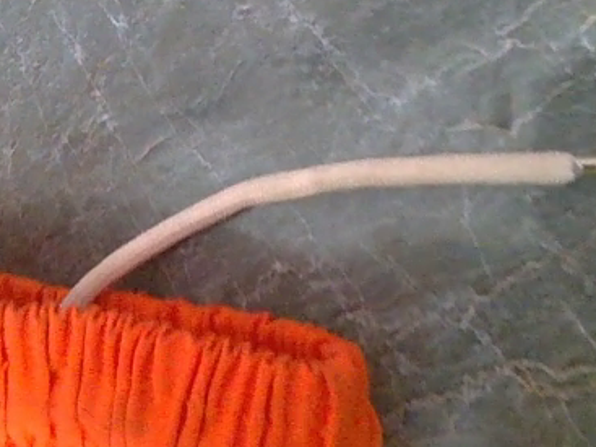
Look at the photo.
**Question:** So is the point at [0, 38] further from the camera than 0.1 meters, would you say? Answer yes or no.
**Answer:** Yes.

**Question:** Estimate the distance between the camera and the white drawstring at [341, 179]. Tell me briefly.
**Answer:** 0.11 meters or so.

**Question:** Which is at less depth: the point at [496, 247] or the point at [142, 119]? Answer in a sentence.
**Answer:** The point at [496, 247] is the nearer one.

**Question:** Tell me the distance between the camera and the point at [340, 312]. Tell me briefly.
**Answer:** Roughly 0.11 meters.

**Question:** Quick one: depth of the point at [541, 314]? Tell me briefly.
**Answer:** Estimated at 0.10 meters.

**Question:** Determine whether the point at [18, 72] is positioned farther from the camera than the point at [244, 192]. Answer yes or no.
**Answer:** Yes.

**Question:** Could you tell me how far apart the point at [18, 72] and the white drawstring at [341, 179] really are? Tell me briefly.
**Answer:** Straight line: 0.08 meters.

